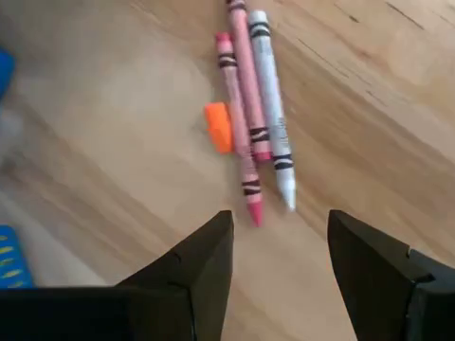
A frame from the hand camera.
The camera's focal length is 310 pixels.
Q1. If the photo is trimmed a little at a time from the bottom, which of the white crayon at <257, 17> or the orange stub gets cut off first?
a) the white crayon b) the orange stub
A1. b

Q2. When handing tools across in bottom-to-top image order, which of the orange stub or the white crayon at <257, 17> passes over last?
a) the orange stub b) the white crayon
A2. b

